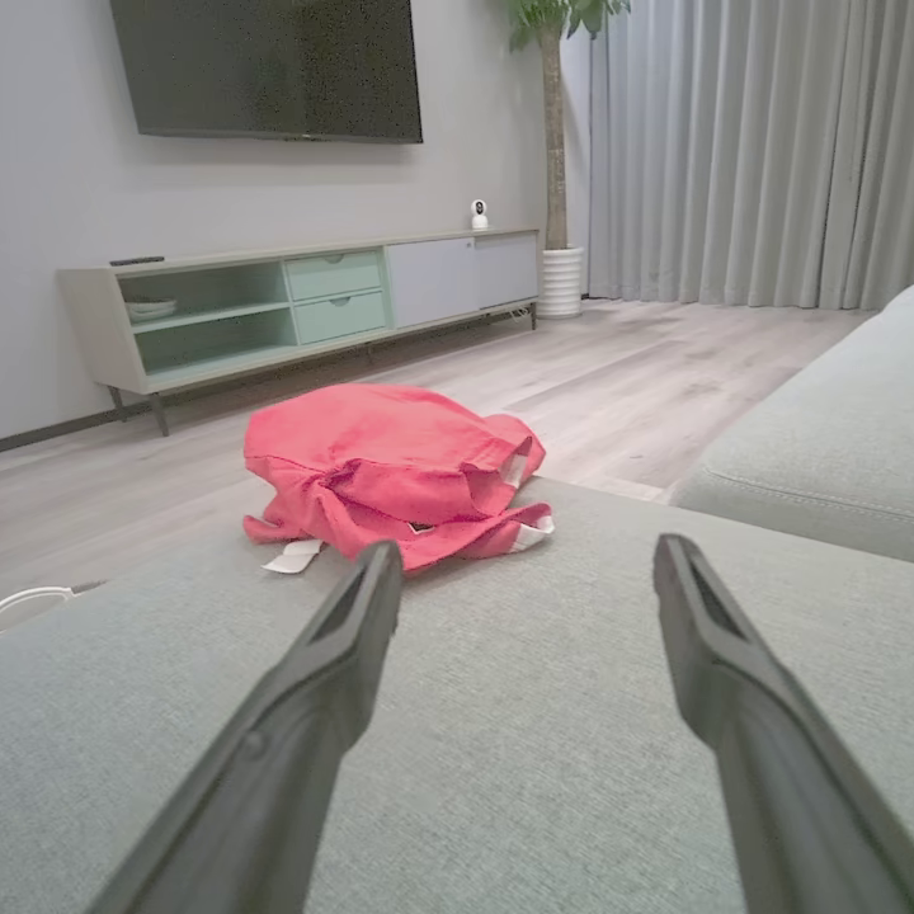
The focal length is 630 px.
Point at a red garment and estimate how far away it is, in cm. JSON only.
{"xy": [380, 458], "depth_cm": 41.7}
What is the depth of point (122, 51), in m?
1.86
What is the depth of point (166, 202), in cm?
212.6
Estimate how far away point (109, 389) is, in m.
2.12
